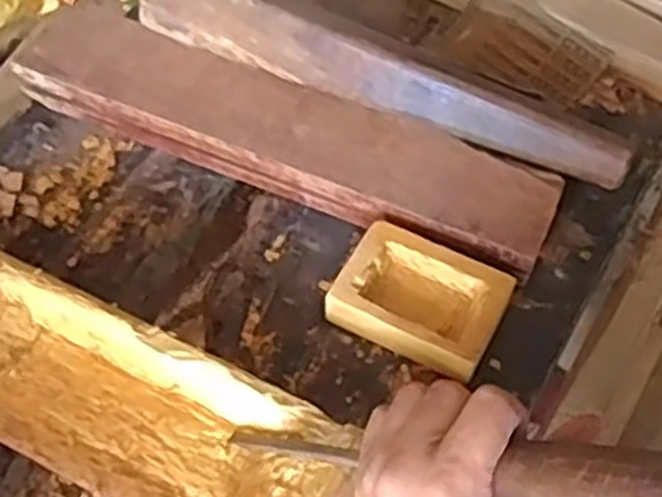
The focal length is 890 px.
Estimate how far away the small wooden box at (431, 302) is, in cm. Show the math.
Edge pixels: (343, 265), (494, 333)
Actual span ~ 9.7 cm
Span in pixels = sqrt((494 - 343)**2 + (333 - 265)**2) = 166 px
Depth = focal length * actual span / span in pixels = 890 * 9.7 / 166 = 52.0 cm
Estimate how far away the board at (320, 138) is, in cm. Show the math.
Edge pixels: (32, 39), (546, 234)
Actual span ~ 35.5 cm
Span in pixels = sqrt((546 - 32)**2 + (234 - 39)**2) = 550 px
Depth = focal length * actual span / span in pixels = 890 * 35.5 / 550 = 57.4 cm
